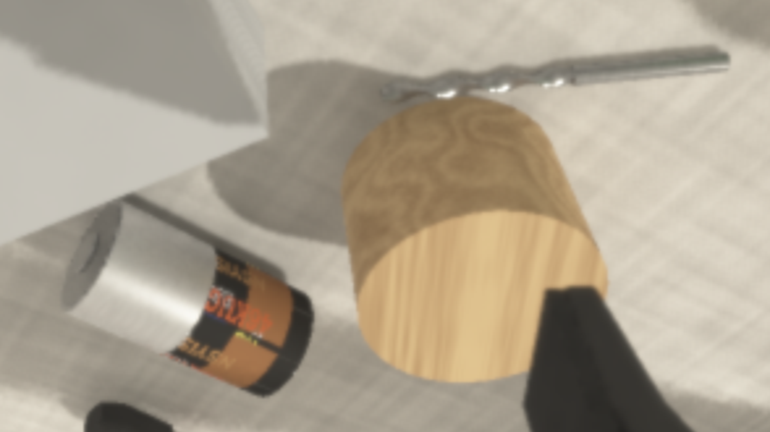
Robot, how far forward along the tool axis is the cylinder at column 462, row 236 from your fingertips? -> 5 cm
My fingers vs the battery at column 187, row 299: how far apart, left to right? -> Left: 1 cm
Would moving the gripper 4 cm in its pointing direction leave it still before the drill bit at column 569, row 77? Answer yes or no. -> Yes
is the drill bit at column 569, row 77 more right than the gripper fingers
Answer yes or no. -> Yes
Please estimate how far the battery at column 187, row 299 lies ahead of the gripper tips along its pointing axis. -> 6 cm
